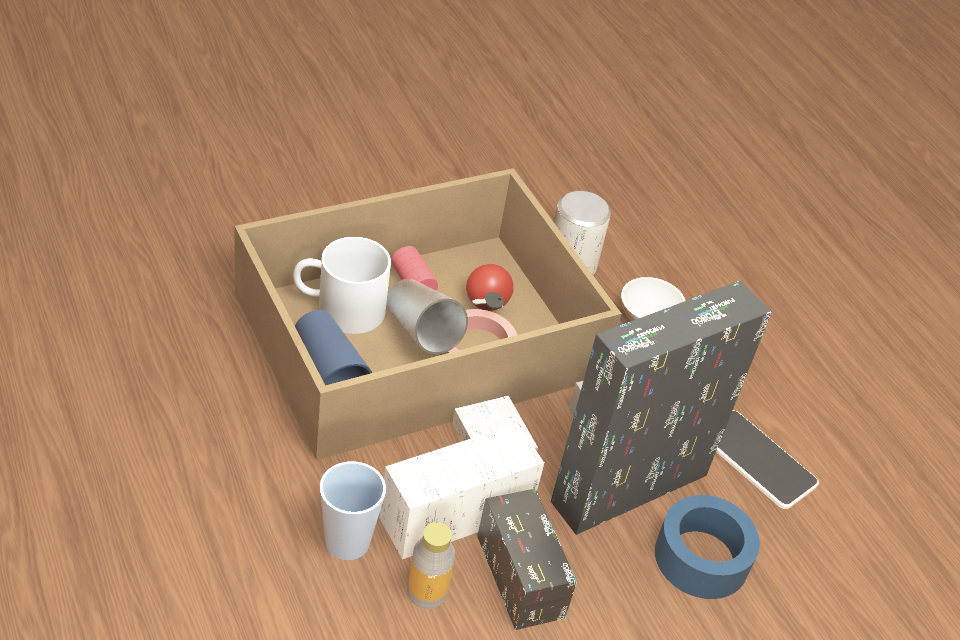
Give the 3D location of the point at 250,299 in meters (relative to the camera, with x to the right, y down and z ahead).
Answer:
(-0.293, -0.026, 1.678)

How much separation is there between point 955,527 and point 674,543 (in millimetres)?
389

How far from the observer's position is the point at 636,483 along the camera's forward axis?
153.4 cm

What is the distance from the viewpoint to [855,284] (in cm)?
192.6

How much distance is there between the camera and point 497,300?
5.682 feet

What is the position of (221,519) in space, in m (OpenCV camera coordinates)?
(-0.293, 0.226, 1.492)

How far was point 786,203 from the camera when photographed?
6.700ft

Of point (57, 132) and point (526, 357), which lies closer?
point (526, 357)

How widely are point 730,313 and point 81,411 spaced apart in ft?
2.53

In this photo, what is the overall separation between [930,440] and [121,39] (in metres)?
1.38

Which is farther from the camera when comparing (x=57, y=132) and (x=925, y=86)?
(x=925, y=86)

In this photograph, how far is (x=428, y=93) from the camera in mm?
2126

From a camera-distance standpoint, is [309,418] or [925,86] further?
[925,86]

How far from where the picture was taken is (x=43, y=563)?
1422mm

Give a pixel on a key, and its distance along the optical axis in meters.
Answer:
(491, 300), 1.729 meters

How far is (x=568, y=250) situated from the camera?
171.4cm

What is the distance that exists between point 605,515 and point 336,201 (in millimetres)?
646

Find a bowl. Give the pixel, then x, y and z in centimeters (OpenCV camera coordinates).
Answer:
[648, 297], at (23.5, -3.1, 183.4)

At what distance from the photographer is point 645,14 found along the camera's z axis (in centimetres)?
238.5
